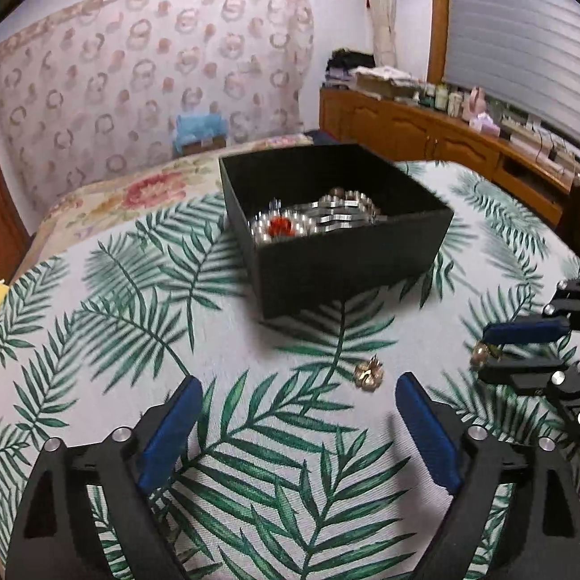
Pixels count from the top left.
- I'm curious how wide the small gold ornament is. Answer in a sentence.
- It's about 0.7 inches across.
